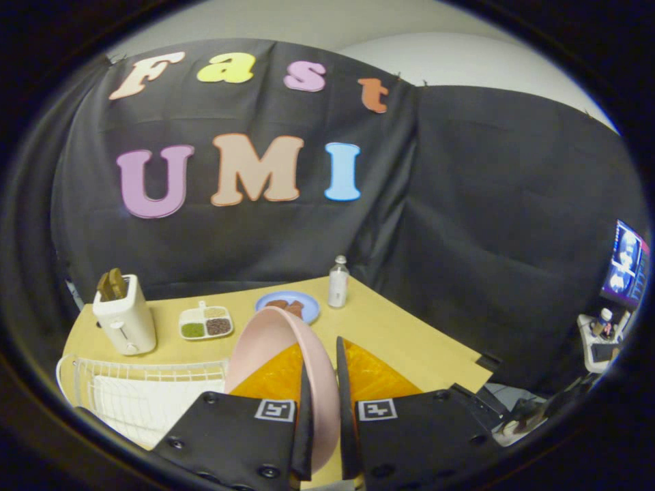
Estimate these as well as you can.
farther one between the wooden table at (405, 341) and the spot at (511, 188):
spot at (511, 188)
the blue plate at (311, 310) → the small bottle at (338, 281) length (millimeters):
138
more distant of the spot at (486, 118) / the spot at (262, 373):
spot at (486, 118)
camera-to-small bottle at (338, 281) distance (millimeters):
701
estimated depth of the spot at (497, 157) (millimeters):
709
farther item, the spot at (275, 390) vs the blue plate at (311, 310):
blue plate at (311, 310)
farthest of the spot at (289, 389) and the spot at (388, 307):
spot at (388, 307)
